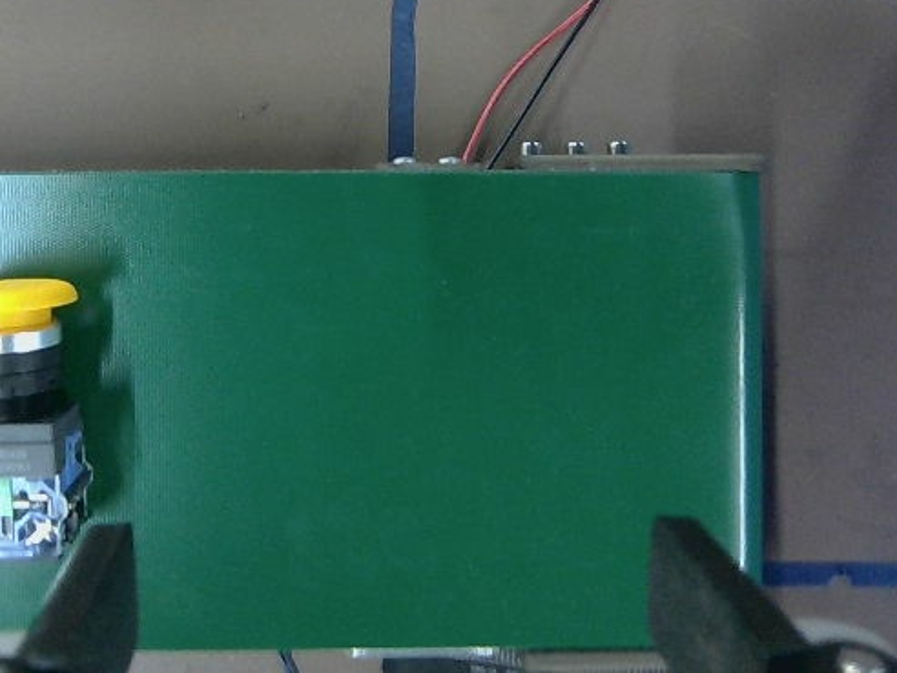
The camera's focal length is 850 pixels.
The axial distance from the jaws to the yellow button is 94mm.
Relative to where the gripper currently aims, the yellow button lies 103mm to the left and 27mm up.
